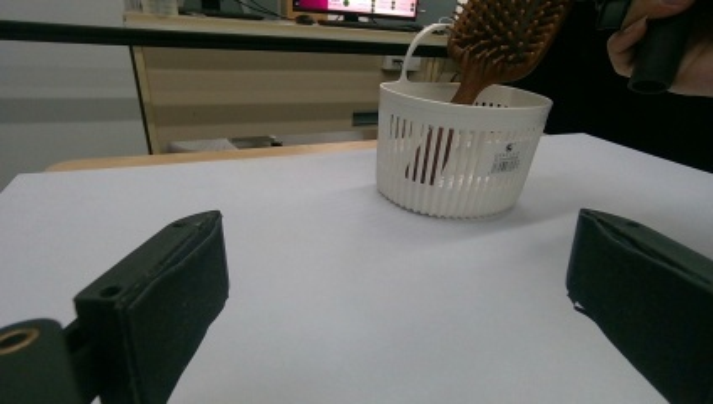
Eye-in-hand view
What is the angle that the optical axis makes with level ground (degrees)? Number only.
26
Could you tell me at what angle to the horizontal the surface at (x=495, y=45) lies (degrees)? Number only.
87
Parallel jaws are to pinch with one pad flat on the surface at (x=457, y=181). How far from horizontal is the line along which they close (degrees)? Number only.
0
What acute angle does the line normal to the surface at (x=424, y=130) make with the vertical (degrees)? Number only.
83
